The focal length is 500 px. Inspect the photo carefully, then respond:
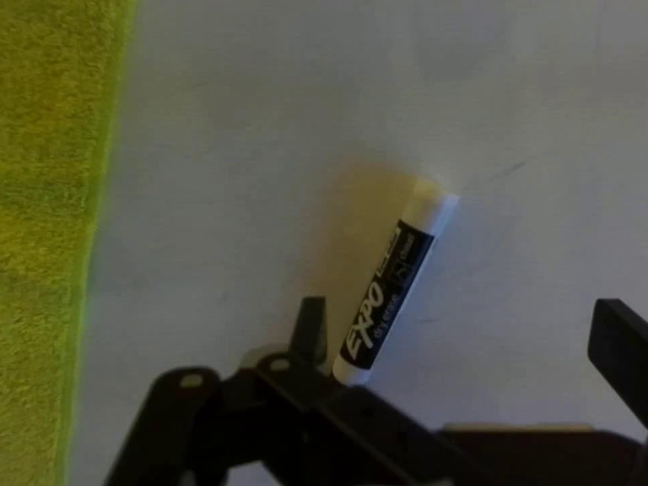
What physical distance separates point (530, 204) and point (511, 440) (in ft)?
0.451

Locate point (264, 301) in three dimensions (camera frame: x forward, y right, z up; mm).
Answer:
(229, -27, -27)

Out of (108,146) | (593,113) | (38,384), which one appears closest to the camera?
(593,113)

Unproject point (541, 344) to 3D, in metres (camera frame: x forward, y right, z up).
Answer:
(0.221, 0.101, -0.047)

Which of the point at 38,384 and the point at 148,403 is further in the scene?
the point at 38,384

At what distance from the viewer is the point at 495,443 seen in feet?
0.293

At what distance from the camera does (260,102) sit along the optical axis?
207mm

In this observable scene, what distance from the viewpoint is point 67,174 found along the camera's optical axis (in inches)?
8.75

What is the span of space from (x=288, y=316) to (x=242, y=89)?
10.1 centimetres

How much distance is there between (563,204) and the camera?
20.4 cm

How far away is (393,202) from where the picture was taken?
0.694ft

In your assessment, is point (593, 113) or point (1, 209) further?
point (1, 209)

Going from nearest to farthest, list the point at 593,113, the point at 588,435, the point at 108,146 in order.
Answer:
the point at 588,435 < the point at 593,113 < the point at 108,146

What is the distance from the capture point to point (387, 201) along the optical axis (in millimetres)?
211

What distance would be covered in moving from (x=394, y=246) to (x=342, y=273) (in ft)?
0.098

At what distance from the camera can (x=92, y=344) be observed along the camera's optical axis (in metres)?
0.243

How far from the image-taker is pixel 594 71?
18.9cm

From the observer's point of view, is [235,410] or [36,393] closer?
[235,410]

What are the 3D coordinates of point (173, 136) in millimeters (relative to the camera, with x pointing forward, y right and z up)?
(214, -62, 45)

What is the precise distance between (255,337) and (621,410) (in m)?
0.178

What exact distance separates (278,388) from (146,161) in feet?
0.473

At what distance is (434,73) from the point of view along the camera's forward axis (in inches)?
7.72

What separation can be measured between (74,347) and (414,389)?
16.2cm
